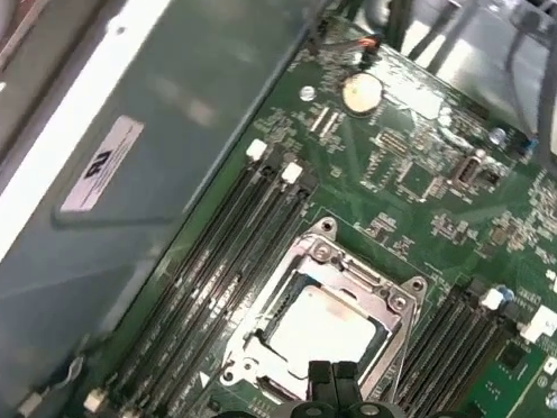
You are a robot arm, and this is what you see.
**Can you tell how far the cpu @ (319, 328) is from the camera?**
In camera coordinates, the cpu @ (319, 328) has a depth of 22 centimetres.

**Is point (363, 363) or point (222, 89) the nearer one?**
Of the two, point (363, 363) and point (222, 89), the one nearest the camera is point (222, 89).

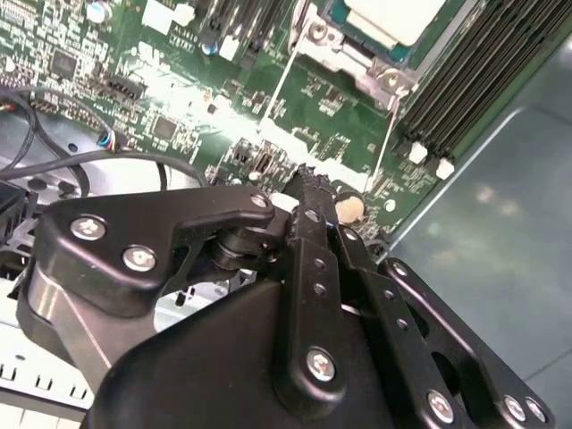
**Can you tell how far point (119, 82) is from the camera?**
In camera coordinates, point (119, 82) has a depth of 19 centimetres.

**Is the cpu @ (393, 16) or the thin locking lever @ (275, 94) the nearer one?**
Of the two, the cpu @ (393, 16) and the thin locking lever @ (275, 94), the one nearest the camera is the cpu.

